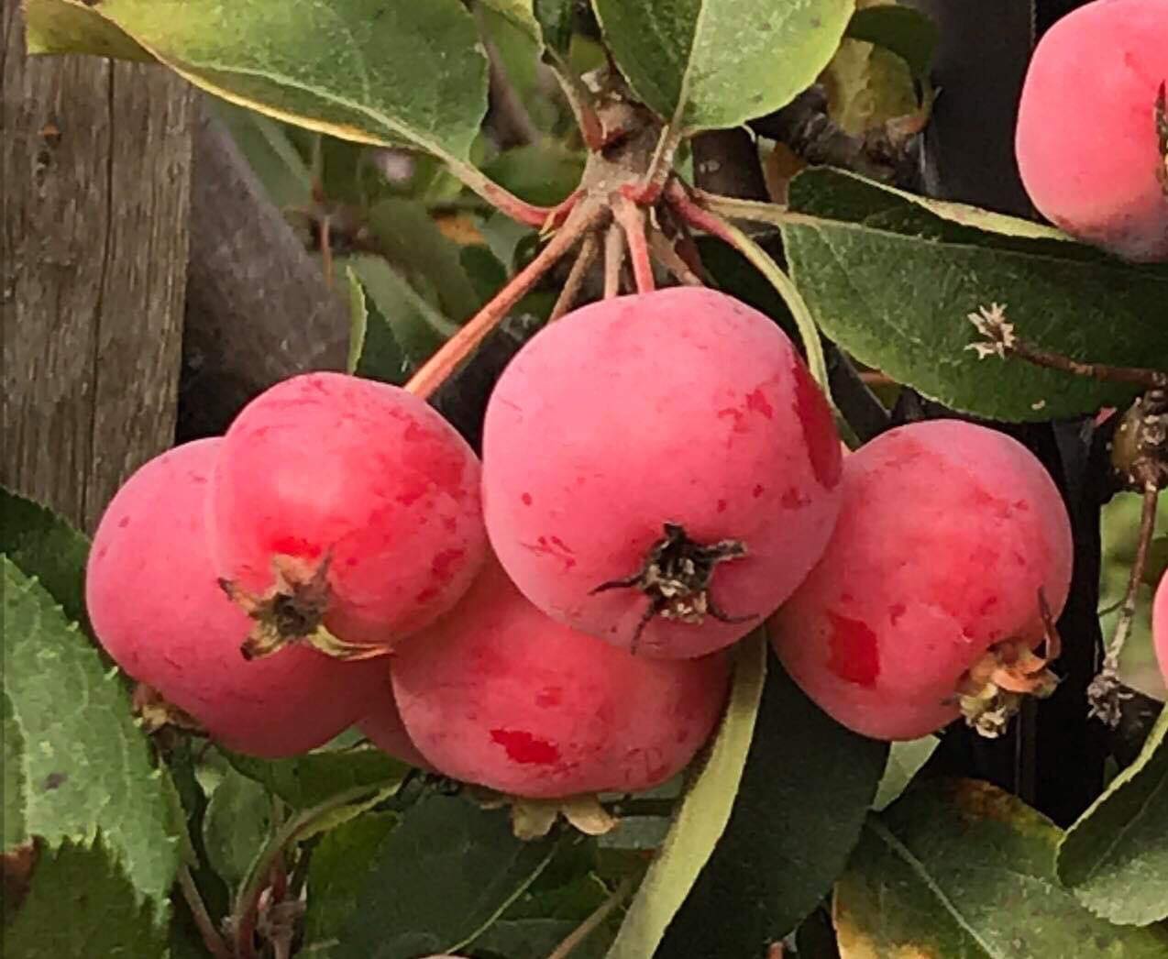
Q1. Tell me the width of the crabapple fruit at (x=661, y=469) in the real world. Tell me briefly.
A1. Roughly 1.3 inches.

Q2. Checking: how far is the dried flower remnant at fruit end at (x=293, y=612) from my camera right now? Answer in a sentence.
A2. It's 9.5 inches away.

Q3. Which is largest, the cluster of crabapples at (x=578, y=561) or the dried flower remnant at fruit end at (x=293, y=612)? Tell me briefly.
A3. the cluster of crabapples

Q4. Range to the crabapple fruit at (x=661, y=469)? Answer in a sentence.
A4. It's roughly 9.0 inches from the lens.

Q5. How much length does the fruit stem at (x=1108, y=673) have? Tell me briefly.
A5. Probably 1.0 inches.

